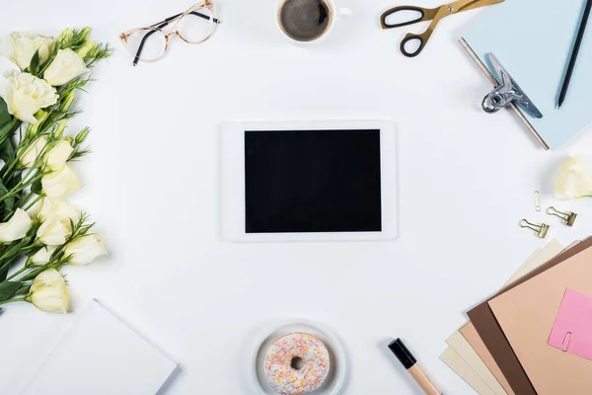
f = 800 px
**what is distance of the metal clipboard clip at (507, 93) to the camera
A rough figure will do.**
about 92 cm

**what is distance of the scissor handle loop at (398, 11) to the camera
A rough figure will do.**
about 95 cm

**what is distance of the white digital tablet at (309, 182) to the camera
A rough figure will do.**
about 93 cm

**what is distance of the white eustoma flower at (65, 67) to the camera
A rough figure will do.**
about 91 cm

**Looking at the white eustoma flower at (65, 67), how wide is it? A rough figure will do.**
about 5 cm

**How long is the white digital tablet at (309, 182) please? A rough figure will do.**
about 20 cm

